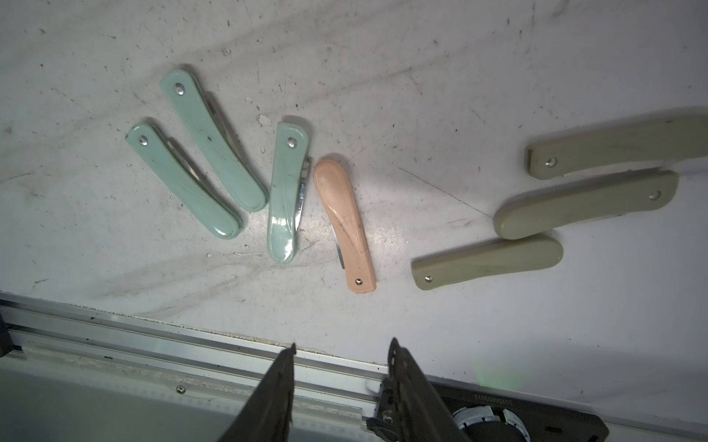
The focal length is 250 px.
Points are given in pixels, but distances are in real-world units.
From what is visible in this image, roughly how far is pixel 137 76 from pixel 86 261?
0.167m

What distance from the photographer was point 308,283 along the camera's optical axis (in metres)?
0.207

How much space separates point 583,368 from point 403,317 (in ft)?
0.507

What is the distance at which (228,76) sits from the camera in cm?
16.2

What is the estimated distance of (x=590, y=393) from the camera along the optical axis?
215 millimetres

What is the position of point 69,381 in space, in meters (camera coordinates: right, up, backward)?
(-0.314, -0.172, -0.282)

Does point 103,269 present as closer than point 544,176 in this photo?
No

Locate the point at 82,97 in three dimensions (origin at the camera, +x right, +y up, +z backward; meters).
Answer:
(-0.187, 0.082, -0.176)

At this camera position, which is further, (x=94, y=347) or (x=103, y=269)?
(x=94, y=347)

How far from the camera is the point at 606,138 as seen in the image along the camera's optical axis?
0.144 metres

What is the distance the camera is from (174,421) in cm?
28.1

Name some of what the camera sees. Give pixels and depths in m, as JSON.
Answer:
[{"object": "green knives", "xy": [214, 140], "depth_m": 0.168}]

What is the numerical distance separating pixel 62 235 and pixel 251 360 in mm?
196

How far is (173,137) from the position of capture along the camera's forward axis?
0.179m

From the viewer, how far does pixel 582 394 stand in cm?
21.6

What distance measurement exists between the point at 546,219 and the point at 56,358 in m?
0.484

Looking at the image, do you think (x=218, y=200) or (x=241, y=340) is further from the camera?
(x=241, y=340)

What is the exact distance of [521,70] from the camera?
144 mm
